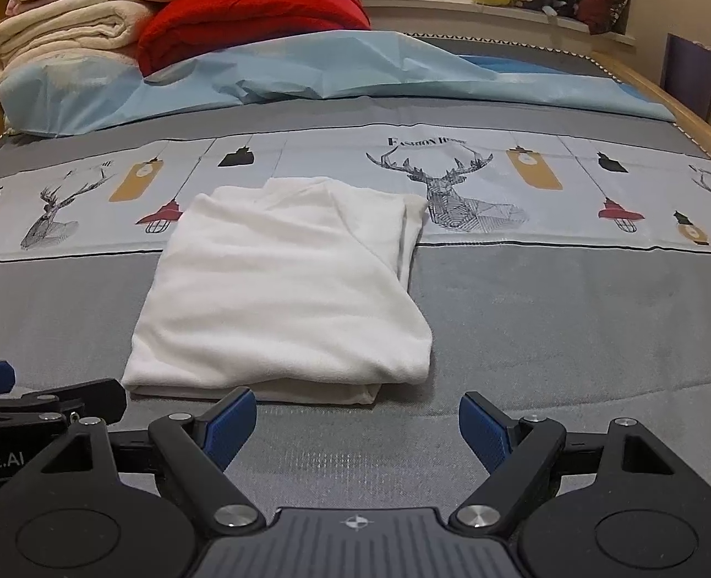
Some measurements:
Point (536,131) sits 66.0cm from the camera.
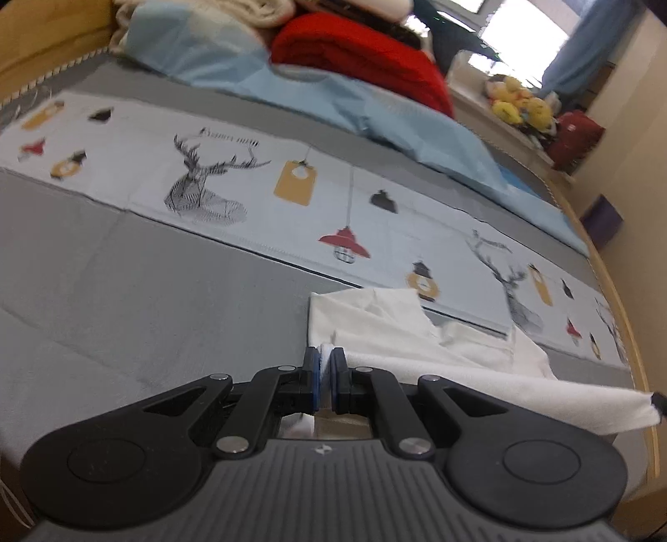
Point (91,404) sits 21.8cm from the camera.
